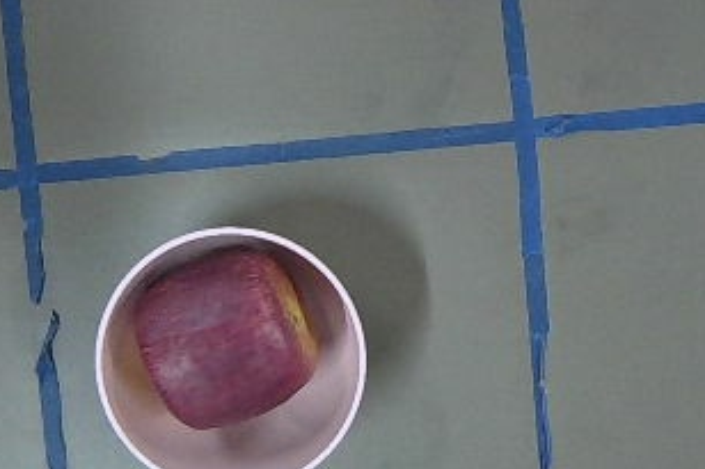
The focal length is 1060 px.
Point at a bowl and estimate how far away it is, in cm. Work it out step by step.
Position in the image: (268, 451)
Endpoints: (97, 361), (365, 361)
Apparent size = 365 - 97 = 268 px
True size ~ 11.9 cm
Distance = focal length * true size / apparent size = 1060 * 11.9 / 268 = 47.1 cm
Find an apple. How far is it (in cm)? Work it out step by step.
Position in the image: (227, 348)
Endpoints: (146, 369), (301, 306)
Apparent size = sqrt((301 - 146)**2 + (369 - 306)**2) = 167 px
True size ~ 7.3 cm
Distance = focal length * true size / apparent size = 1060 * 7.3 / 167 = 46.3 cm
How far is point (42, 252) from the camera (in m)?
0.518
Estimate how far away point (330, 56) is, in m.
0.515
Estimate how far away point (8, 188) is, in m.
0.516
